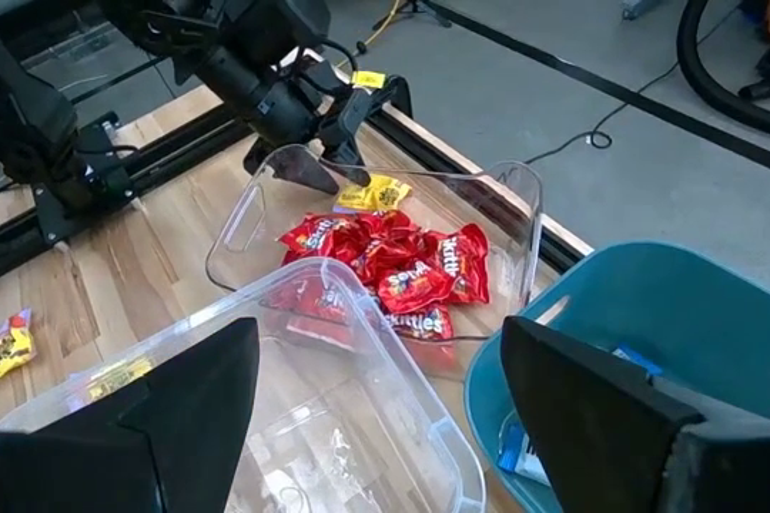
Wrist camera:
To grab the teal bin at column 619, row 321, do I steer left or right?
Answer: right
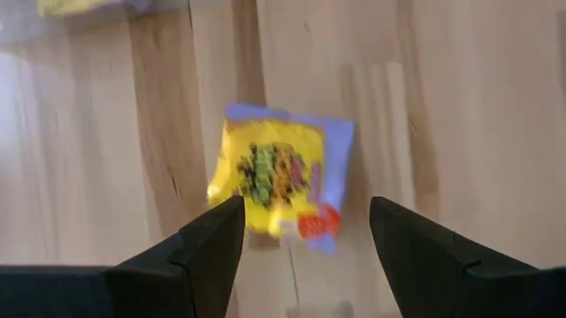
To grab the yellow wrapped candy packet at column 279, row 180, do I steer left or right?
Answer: left
